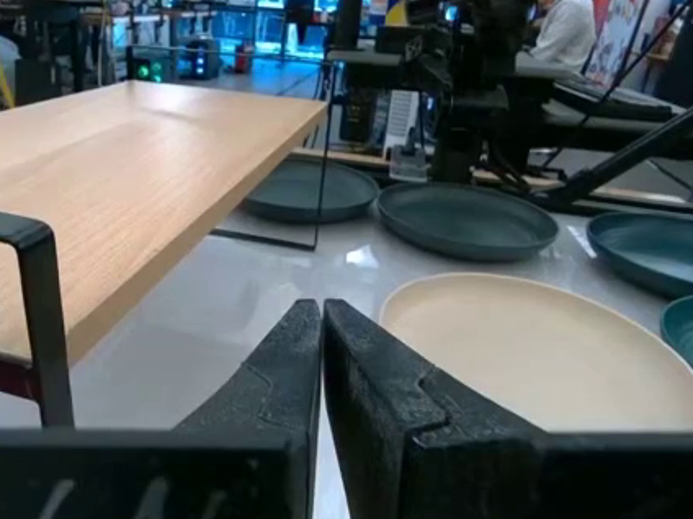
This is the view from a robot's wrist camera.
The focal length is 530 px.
How far must the arm move sideways so the gripper is aligned with the beige plate at (536, 348)? Give it in centimeters. No need to be exact. Tell me briefly. Estimate: 18 centimeters to the right.
From the tips of the fingers, how far forward along the approach axis is the beige plate at (536, 348)? Give it in centimeters. No need to be exact. Tell me briefly. 24 centimeters in the pointing direction.
Q: Based on the wrist camera image, which vertical direction must the end effector shift to point directly at the beige plate at (536, 348)? Tell me briefly. Shift down, then it points at the beige plate at (536, 348).
